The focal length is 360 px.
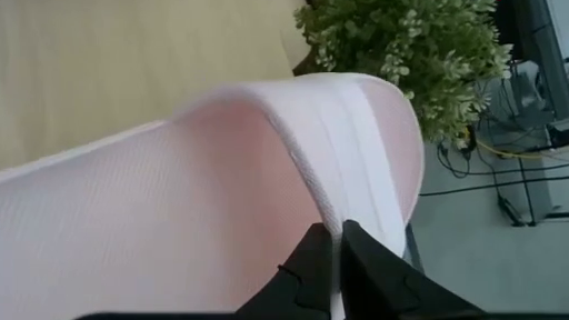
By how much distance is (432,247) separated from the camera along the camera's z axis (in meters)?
1.919

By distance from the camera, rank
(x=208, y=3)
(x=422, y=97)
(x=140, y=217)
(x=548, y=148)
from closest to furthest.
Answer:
(x=140, y=217)
(x=208, y=3)
(x=422, y=97)
(x=548, y=148)

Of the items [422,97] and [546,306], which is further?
[546,306]

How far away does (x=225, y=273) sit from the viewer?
13.7 cm

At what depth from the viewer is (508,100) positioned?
7.574ft

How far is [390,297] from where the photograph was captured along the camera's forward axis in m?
0.061

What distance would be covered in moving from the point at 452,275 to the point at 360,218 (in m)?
2.192

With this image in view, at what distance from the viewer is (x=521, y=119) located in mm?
2270

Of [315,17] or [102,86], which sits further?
[315,17]

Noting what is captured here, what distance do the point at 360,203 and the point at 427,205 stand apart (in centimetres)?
200.5

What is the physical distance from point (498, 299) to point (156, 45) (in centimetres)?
267.8

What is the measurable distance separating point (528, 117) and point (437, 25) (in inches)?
97.52

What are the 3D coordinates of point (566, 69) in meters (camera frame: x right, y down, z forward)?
(1.668, -0.536, 2.070)

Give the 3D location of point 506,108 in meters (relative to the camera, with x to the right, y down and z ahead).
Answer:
(1.476, -0.343, 2.339)

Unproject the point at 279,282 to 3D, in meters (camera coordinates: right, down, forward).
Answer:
(-0.001, 0.023, 0.067)

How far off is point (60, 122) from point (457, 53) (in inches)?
9.86

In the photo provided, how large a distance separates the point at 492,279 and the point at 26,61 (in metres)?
2.659

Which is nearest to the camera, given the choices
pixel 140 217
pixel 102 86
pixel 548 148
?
pixel 140 217

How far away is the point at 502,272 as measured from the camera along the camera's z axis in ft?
7.571

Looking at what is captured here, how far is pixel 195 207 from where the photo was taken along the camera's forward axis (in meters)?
0.136

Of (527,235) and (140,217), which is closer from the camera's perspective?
(140,217)

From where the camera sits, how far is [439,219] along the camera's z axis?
199.5 cm

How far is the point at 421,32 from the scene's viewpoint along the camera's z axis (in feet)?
0.816
